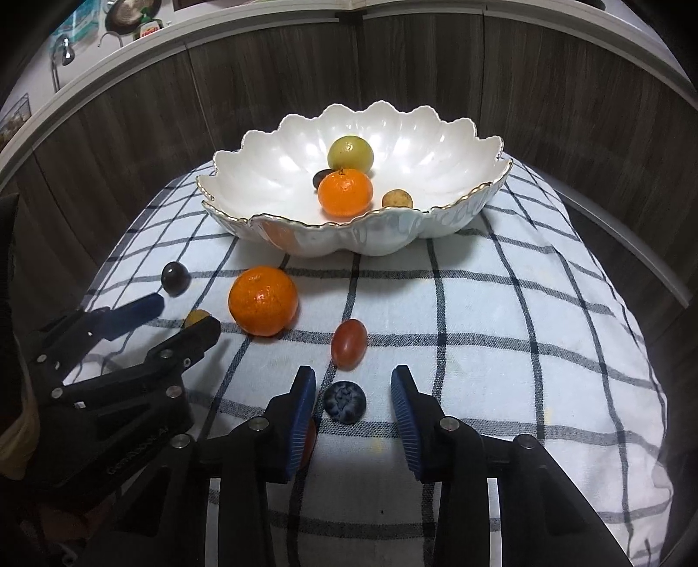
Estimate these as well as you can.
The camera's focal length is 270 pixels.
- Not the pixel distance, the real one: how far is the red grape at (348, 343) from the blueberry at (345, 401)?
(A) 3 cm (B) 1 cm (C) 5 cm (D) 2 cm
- A
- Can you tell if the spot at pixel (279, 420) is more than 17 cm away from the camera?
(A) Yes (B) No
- B
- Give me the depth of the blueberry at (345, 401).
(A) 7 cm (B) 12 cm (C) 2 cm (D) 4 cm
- B
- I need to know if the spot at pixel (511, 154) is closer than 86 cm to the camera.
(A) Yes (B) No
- A
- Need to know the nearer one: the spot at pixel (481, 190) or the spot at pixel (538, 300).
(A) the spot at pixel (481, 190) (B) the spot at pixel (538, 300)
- A
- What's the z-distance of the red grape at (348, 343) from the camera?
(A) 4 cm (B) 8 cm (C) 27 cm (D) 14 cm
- D
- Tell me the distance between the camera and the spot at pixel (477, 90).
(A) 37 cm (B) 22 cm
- A
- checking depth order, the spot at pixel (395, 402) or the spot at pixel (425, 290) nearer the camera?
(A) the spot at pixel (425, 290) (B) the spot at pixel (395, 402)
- B
